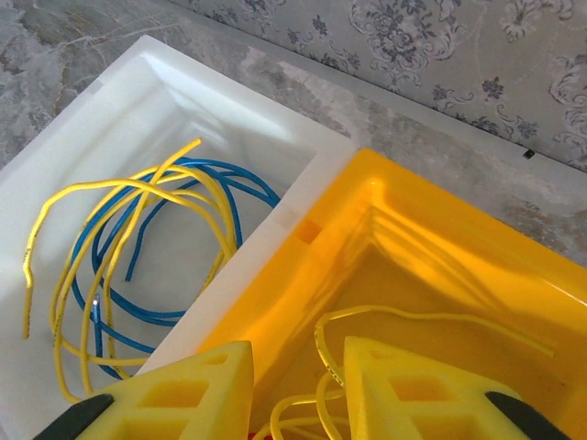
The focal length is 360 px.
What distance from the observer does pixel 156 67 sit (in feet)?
0.531

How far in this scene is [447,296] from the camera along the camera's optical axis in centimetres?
15.6

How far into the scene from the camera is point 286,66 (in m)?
0.247

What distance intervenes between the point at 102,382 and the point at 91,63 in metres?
0.252

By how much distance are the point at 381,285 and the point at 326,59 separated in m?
0.174

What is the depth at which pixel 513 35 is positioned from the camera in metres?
0.162

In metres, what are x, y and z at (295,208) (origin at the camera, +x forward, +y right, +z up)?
(0.115, 0.000, 0.004)

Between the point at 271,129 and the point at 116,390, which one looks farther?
the point at 271,129

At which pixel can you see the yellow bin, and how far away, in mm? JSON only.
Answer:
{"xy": [413, 211], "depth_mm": 112}

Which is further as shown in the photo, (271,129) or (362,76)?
(362,76)

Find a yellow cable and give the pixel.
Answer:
(431, 316)

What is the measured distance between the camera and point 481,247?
0.103 m

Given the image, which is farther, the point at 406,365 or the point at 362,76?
the point at 362,76

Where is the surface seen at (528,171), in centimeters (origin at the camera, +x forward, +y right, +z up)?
(18.4, 12.2, 2.5)

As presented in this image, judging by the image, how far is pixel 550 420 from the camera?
140 mm

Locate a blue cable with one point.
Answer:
(229, 179)

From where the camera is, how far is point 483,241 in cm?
10.1

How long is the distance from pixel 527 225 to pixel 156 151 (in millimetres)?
193

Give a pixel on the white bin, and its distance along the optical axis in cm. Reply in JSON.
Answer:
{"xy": [138, 82], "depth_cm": 16.4}

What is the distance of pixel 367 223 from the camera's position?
0.137 metres

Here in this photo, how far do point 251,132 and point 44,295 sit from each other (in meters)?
0.136
